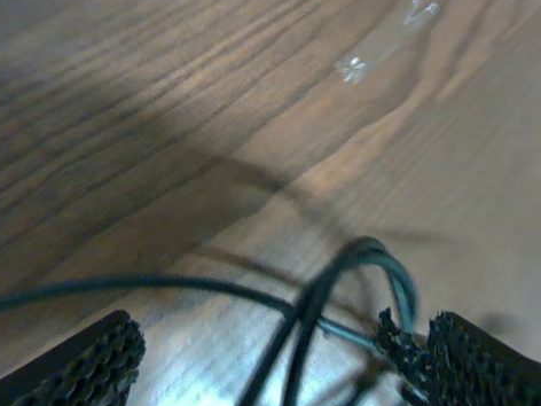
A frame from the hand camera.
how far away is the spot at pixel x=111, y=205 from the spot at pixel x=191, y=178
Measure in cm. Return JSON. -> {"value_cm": 3.2}
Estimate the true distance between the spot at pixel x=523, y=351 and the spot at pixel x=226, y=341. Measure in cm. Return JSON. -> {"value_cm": 16.5}
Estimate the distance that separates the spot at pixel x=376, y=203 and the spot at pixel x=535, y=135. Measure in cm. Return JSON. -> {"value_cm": 12.9}
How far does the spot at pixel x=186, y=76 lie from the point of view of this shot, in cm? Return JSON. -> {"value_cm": 15.9}
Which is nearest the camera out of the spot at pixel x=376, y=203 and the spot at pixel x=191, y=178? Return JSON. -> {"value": "spot at pixel x=191, y=178"}
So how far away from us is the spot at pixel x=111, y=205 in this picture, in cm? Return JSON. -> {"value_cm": 14.3}
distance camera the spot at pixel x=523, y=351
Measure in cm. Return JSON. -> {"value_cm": 19.5}
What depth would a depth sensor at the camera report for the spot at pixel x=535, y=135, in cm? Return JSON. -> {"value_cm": 22.4}
